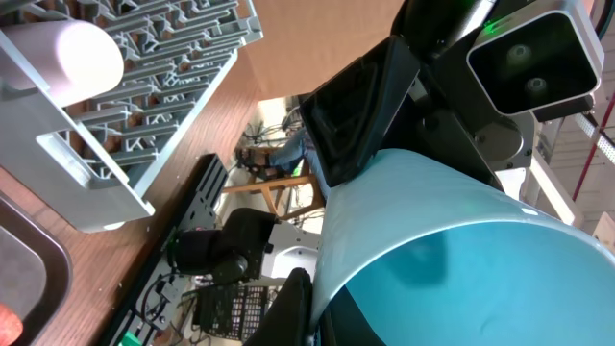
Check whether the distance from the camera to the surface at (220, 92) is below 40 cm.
No.
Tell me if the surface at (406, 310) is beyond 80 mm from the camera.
Yes.
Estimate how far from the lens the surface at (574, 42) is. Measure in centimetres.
12.5 cm.
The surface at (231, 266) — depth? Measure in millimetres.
384 mm.
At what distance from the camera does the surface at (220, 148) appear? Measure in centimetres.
64.3 cm.
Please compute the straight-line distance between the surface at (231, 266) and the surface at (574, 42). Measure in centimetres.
37.0 cm.
